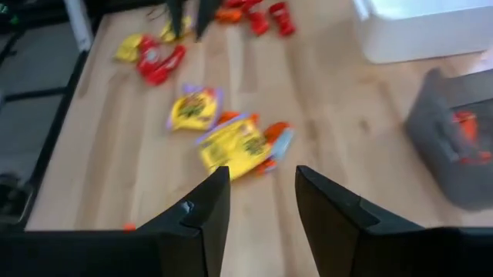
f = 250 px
Q1. Would rotating the camera to the right push the grey bin located at <470, 192> further from the centre of view?
A1. no

Q2. Which way must the camera pan, right or left, for the grey bin located at <470, 192> to arrive at the middle of the frame?
A2. right

